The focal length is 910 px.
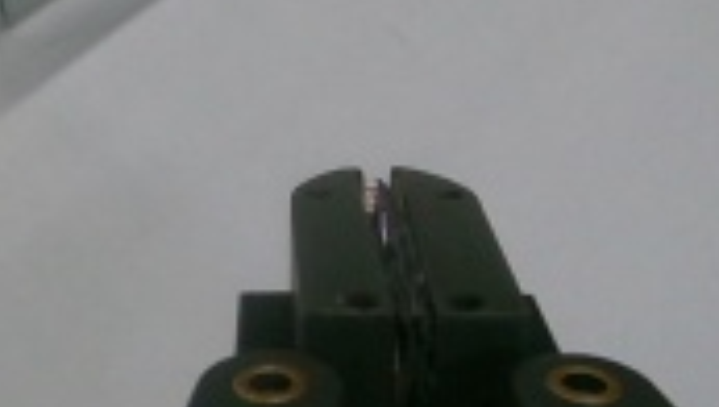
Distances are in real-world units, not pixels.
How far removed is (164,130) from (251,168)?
0.03 m

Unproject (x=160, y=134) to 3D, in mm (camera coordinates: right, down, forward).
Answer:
(-52, -18, 234)

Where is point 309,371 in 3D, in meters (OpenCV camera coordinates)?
(-0.005, 0.015, 0.080)

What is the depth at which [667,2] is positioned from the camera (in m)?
0.30

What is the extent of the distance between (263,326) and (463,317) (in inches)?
0.90

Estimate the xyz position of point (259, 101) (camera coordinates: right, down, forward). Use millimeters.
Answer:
(-27, -27, 246)

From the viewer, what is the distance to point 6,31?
0.796ft

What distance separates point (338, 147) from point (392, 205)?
0.13 meters

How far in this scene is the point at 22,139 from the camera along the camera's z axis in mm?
226

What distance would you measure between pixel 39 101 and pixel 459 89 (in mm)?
115

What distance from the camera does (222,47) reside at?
25.4 cm

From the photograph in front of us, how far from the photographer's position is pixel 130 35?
0.821 ft

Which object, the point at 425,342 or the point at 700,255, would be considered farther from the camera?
the point at 700,255

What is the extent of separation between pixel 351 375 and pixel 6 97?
17.7 cm

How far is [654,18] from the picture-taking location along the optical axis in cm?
29.2

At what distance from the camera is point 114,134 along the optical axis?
232 mm

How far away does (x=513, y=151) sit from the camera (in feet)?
0.83

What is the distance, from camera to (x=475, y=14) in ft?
0.92

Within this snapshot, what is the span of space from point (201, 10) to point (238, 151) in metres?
0.05
